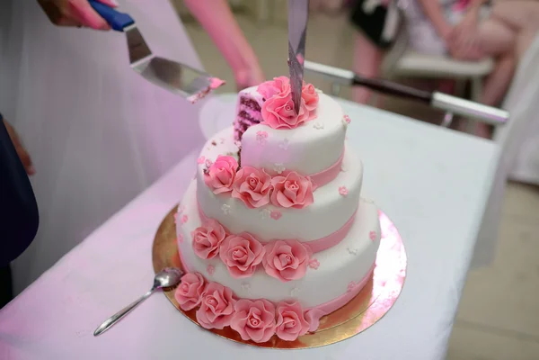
size winner the gold cake board @ (330, 323) or the bottom tier of cake @ (321, 271)	gold cake board
breadth of the wedding cake @ (276, 219) (millimetres)	251
